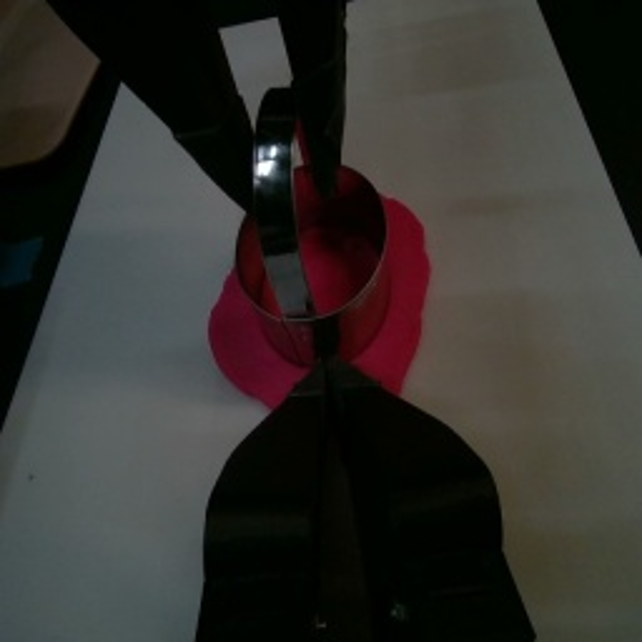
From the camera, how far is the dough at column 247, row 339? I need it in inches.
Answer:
6.2
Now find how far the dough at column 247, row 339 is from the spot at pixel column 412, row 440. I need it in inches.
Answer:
3.4
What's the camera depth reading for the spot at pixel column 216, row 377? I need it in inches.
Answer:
6.5
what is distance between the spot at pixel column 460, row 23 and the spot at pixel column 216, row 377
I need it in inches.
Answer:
8.2
